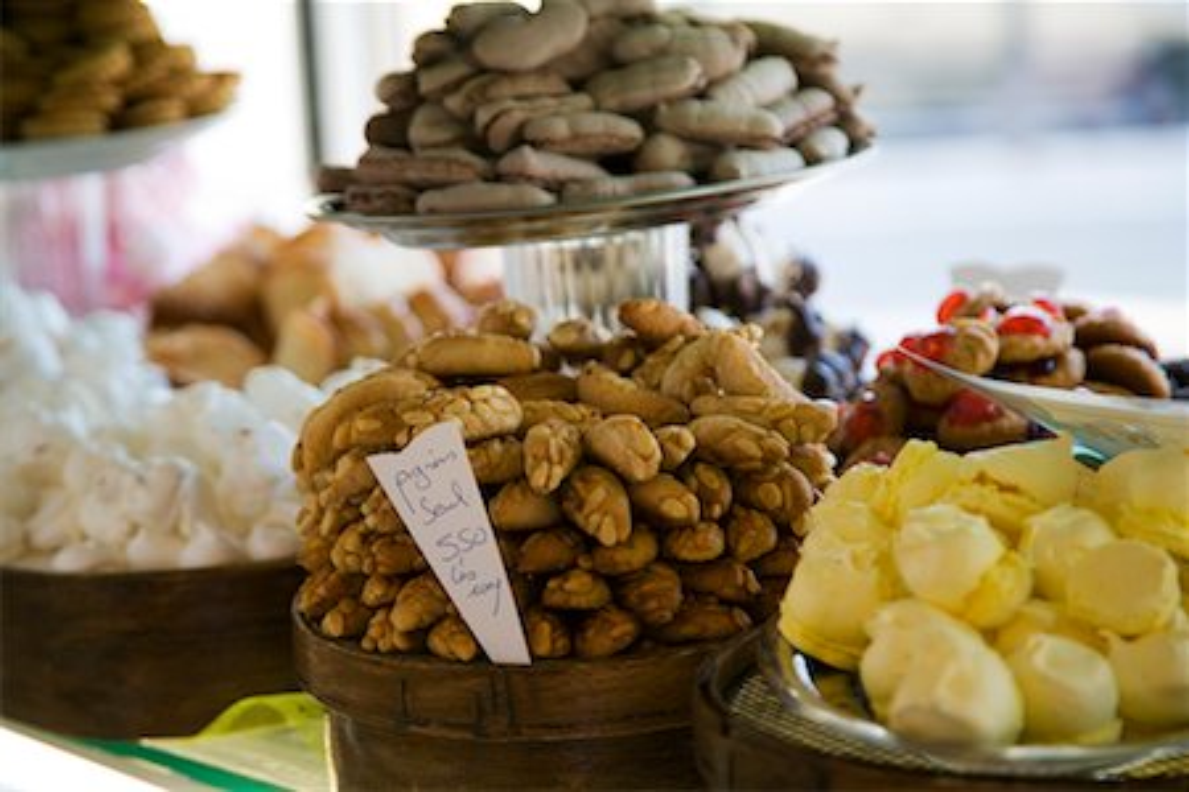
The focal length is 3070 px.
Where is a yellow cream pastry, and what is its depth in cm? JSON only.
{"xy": [838, 584], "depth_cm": 130.3}
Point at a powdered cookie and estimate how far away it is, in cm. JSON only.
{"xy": [484, 199], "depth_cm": 161.7}
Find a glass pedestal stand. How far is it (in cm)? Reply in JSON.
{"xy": [585, 238], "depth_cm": 170.9}
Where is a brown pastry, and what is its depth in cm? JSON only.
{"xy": [204, 355], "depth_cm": 235.7}
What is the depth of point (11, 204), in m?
3.057
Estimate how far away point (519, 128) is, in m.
1.648
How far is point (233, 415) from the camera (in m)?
1.830
